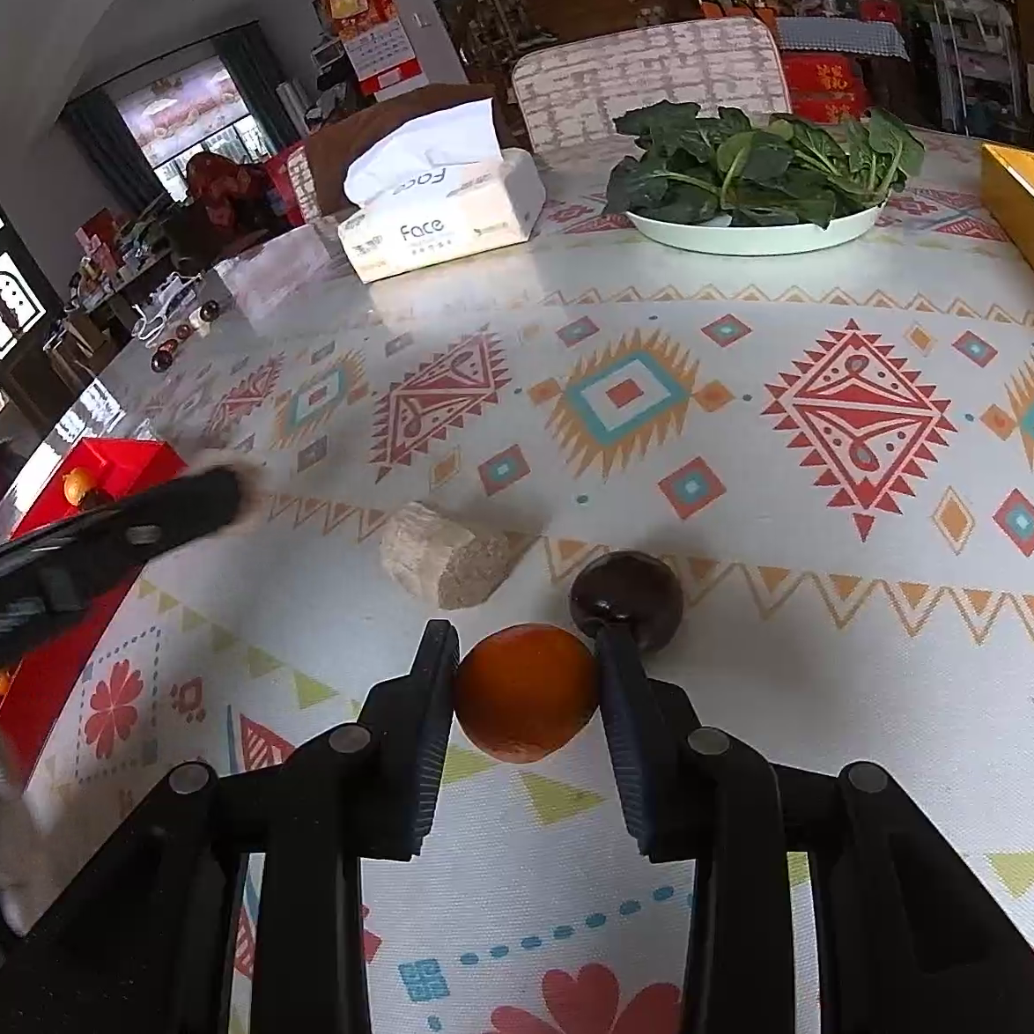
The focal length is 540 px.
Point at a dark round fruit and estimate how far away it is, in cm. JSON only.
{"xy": [634, 590], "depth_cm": 12.6}
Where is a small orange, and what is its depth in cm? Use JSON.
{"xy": [527, 686], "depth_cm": 10.3}
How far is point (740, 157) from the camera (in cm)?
22.0
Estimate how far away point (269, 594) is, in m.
0.20
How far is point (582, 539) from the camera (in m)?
0.17
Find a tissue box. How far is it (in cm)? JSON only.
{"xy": [448, 212], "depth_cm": 32.8}
